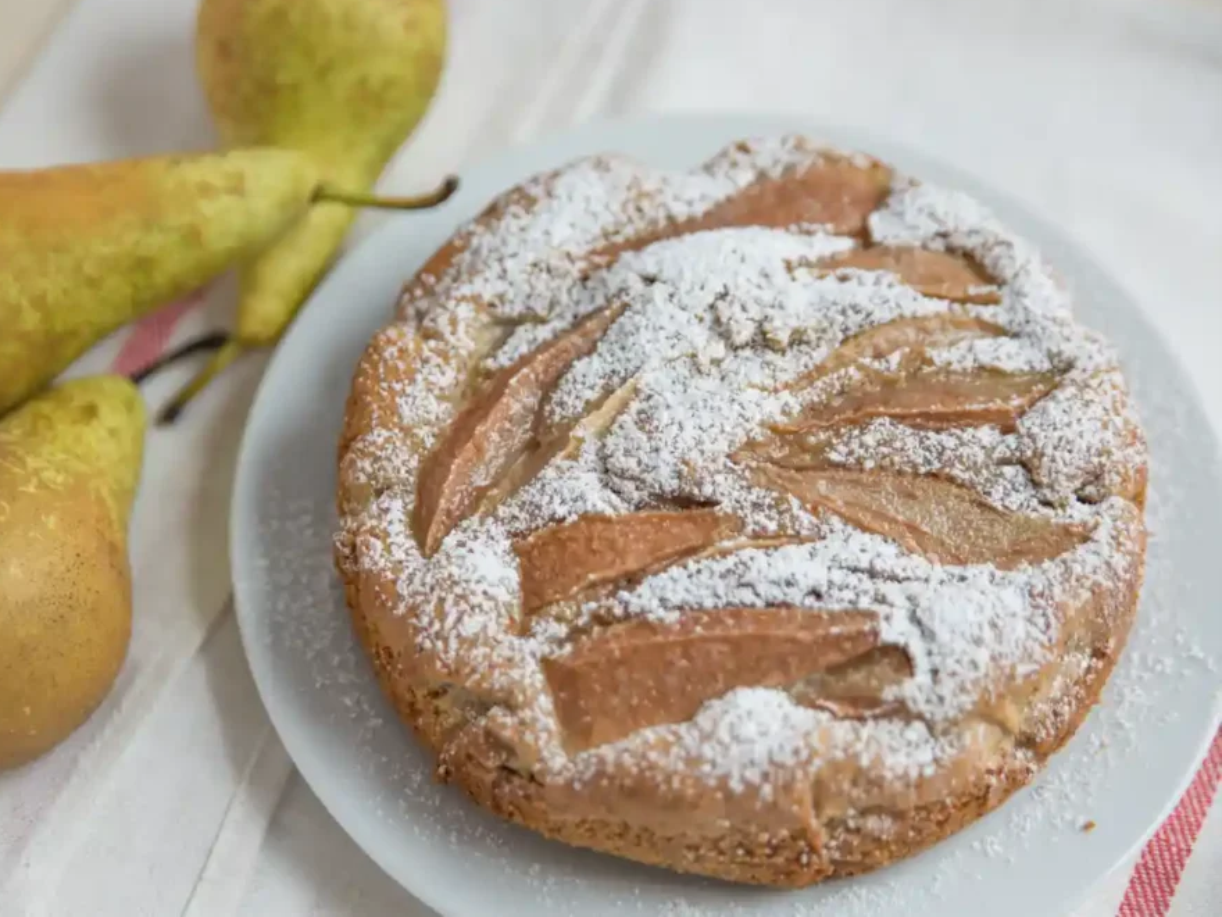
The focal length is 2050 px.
the brown pear stem near x=388, y=199 tip-to-tip length:
4 centimetres
estimated width of the pear cake near x=742, y=510:
18 centimetres
the pear cake near x=742, y=510 depth (from camera):
45 centimetres
